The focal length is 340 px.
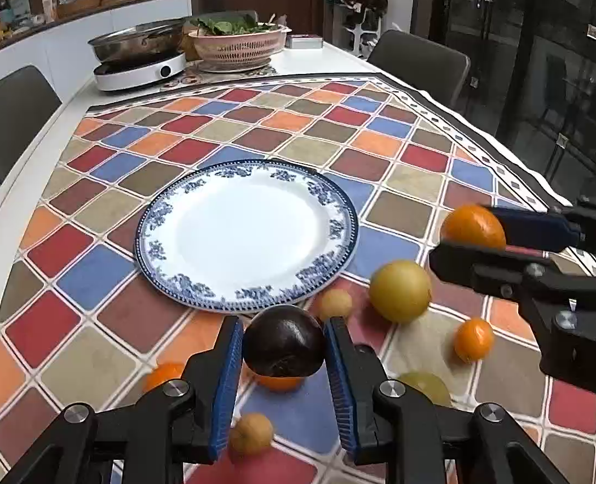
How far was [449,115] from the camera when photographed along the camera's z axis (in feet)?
1.97

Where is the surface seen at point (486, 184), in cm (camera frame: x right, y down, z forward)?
(26.7, -8.1, 41.9)

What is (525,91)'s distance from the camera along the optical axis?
1.14 metres

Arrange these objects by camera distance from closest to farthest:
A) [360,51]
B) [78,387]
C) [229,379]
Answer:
1. [229,379]
2. [78,387]
3. [360,51]

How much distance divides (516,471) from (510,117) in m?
1.67

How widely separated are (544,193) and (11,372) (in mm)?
691

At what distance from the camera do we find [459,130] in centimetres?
54.8

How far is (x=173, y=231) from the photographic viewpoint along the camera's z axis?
319 millimetres

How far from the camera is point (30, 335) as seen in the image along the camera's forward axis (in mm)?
224

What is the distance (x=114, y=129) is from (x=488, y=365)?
64.3 centimetres

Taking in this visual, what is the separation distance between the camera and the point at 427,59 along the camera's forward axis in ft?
2.43

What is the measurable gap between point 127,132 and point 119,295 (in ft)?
1.20

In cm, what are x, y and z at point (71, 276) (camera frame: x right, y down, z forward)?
(-22.2, 3.5, 27.6)

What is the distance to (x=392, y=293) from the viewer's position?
23.4 cm

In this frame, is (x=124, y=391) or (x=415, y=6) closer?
(x=124, y=391)

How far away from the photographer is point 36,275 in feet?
0.90

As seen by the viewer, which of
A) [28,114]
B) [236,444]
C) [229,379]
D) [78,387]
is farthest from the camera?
[28,114]

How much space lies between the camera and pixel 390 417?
2.86 inches

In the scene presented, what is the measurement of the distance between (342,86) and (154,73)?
433mm

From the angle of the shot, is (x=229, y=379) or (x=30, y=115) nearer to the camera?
(x=229, y=379)

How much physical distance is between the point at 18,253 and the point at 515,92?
5.682 feet

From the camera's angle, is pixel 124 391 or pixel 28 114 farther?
pixel 28 114

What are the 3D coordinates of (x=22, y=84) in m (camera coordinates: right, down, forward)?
(-0.776, -0.453, 0.637)
